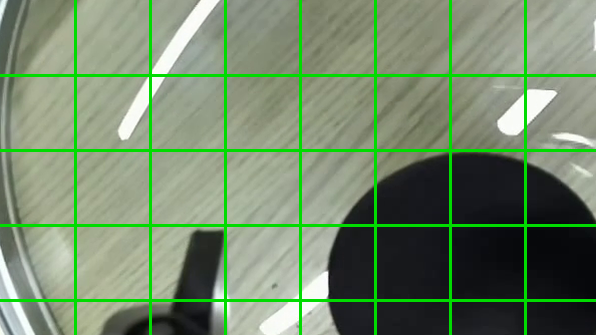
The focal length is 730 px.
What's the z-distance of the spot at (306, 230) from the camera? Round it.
22 centimeters
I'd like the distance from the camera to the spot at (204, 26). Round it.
21 centimeters
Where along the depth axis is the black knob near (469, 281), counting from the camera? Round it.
15 centimeters
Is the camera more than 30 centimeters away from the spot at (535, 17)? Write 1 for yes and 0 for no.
0
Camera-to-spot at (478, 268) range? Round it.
15 centimeters
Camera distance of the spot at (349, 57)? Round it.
21 centimeters
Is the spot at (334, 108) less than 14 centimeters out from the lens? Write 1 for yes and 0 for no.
0
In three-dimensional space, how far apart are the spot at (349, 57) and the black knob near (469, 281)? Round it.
8 centimeters
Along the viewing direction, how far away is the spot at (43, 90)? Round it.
22 centimeters
